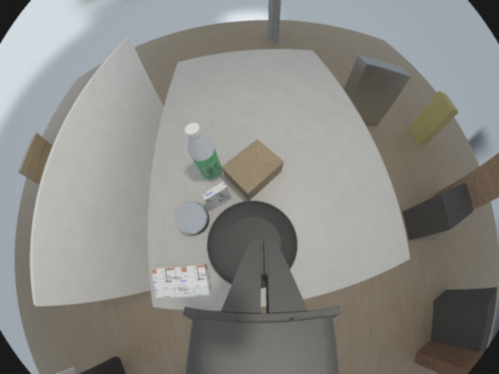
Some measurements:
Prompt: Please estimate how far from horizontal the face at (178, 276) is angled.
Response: 0 deg

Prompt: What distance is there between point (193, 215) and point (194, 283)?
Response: 17 cm

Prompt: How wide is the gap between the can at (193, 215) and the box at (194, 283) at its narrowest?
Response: 8 cm

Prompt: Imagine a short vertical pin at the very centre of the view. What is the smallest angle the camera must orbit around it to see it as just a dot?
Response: 22 deg

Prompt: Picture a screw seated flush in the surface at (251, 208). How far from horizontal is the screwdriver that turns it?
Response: 62 deg

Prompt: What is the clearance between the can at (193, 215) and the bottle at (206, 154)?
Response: 7 cm

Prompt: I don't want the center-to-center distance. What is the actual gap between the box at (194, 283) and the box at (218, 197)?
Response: 14 cm

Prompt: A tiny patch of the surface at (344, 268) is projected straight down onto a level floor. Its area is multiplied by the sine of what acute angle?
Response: 90 deg

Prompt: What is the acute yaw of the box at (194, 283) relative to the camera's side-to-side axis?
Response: 11 deg

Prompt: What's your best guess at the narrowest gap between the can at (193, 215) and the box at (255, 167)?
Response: 10 cm

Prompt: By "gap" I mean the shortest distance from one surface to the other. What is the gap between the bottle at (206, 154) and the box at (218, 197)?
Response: 5 cm

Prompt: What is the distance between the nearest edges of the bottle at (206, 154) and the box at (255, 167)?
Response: 1 cm

